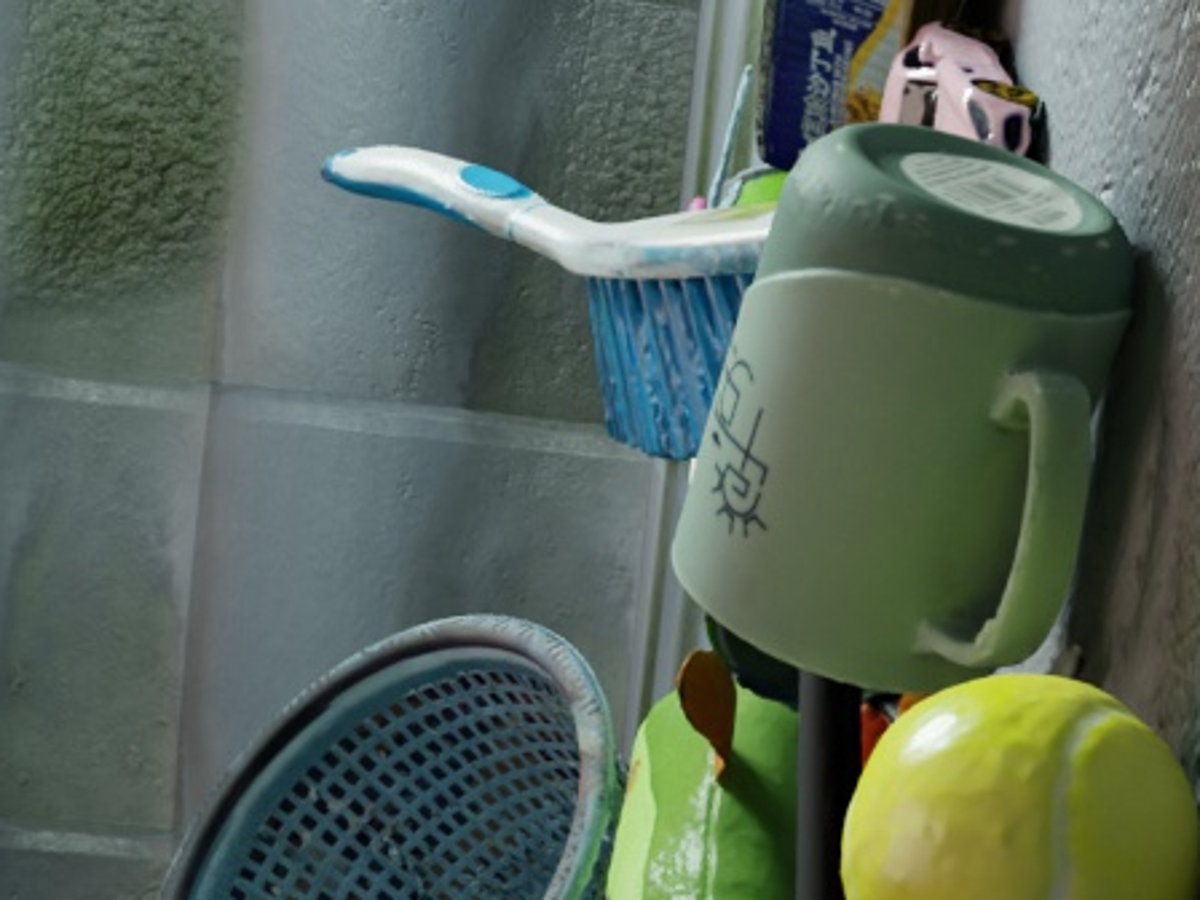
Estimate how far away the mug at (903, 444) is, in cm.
54.0
